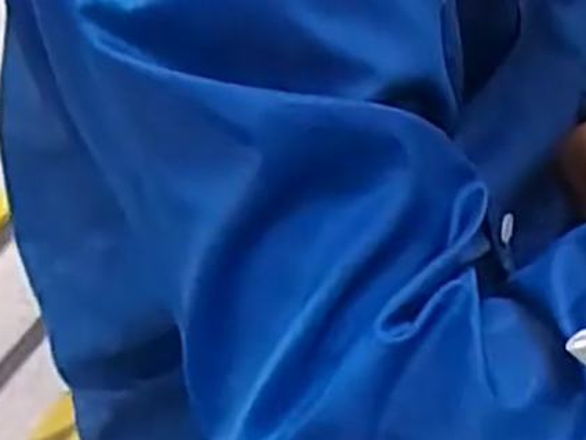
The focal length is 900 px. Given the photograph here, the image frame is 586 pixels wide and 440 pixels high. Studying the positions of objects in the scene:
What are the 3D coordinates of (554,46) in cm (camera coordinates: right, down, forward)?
(18.2, -12.2, 60.9)

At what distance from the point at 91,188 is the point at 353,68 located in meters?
0.27

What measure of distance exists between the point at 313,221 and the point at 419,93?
2.63 inches

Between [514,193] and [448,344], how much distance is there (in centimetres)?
30.0

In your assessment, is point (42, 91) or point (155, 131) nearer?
point (155, 131)

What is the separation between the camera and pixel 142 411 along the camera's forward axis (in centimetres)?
61.5

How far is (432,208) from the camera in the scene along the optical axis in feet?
1.20

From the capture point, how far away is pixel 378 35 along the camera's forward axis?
1.162 ft

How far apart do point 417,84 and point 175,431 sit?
34.2 centimetres

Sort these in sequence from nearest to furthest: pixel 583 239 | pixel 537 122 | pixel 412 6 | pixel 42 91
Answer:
pixel 583 239
pixel 412 6
pixel 42 91
pixel 537 122

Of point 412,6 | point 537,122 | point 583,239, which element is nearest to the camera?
point 583,239

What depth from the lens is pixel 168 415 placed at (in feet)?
2.00

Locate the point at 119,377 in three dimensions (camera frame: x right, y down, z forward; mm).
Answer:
(-101, 95, 601)

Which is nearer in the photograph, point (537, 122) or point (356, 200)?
point (356, 200)

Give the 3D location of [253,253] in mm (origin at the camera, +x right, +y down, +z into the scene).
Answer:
(-14, 13, 370)

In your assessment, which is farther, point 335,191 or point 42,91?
point 42,91

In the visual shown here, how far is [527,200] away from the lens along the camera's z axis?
61.8 centimetres

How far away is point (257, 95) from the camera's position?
33.5 cm

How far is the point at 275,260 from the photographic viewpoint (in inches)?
14.35

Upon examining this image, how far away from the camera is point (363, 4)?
352 millimetres

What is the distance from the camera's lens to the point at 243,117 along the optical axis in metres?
0.34

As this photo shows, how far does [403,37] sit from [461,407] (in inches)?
5.76

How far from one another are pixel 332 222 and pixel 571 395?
0.358ft
